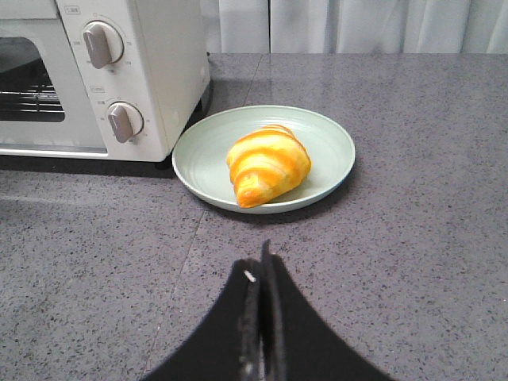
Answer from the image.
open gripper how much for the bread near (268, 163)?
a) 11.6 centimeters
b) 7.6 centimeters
b

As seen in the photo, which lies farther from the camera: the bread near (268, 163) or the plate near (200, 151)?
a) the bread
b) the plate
b

